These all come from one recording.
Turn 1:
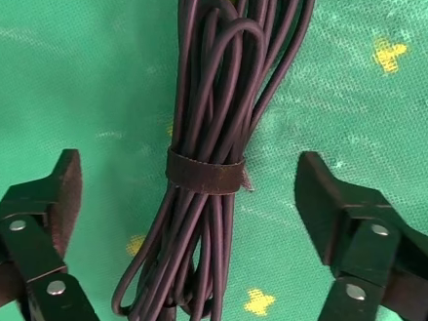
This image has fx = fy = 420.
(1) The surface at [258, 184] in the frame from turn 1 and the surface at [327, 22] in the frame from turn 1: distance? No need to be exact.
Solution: 7 centimetres.
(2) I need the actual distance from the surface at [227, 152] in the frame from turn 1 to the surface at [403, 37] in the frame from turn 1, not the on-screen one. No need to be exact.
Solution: 8 centimetres.
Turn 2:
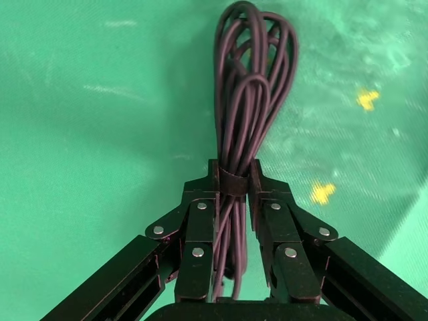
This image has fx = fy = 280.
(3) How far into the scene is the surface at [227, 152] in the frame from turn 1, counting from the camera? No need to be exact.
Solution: 15 centimetres.
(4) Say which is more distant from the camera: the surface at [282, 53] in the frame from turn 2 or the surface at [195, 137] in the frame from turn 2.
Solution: The surface at [195, 137] in the frame from turn 2.
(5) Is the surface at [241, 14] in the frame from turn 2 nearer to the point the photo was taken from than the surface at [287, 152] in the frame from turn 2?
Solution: Yes.
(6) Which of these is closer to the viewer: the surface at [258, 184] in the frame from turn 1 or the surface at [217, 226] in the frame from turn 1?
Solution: The surface at [217, 226] in the frame from turn 1.
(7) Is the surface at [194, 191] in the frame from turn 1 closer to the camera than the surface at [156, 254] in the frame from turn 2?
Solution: No.
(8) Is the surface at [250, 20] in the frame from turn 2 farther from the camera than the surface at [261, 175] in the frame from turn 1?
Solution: No.
